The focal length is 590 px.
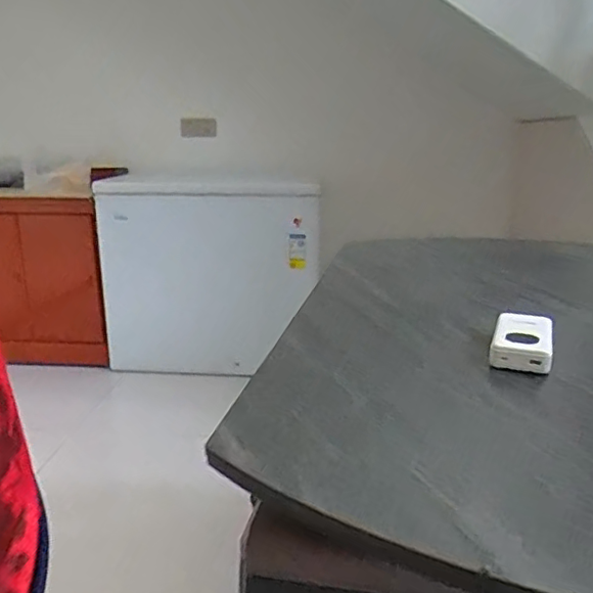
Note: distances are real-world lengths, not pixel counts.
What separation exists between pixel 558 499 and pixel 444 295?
0.581 metres

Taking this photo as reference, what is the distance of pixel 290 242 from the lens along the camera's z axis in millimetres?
2333

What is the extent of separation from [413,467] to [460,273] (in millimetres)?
664

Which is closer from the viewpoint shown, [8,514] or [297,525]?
[8,514]

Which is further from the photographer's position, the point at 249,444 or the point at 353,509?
the point at 249,444

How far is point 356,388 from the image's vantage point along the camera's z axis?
638mm

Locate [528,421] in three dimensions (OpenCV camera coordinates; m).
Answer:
(0.225, 0.121, 0.574)

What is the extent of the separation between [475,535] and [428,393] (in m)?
0.236

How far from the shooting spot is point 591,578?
0.368m

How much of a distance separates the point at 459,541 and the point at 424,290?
68.4 cm

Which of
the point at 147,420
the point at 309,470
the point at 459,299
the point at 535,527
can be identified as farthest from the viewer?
the point at 147,420

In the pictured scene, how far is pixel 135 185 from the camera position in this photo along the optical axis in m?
2.751

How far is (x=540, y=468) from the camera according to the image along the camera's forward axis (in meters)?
0.485

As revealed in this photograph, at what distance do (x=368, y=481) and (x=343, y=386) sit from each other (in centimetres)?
17.8

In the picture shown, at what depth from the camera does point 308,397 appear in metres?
0.638

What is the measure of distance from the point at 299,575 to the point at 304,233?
187.1cm

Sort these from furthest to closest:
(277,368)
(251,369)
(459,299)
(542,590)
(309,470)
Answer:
1. (251,369)
2. (459,299)
3. (277,368)
4. (309,470)
5. (542,590)

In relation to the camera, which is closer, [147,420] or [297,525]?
[297,525]

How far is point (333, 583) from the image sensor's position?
52.2 centimetres

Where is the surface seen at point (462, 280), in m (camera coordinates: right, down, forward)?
(0.297, -0.028, 1.057)

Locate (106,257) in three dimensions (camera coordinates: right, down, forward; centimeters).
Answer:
(-78.3, -16.2, 244.3)

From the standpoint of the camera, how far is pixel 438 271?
44.41 inches

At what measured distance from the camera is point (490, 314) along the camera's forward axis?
2.894ft
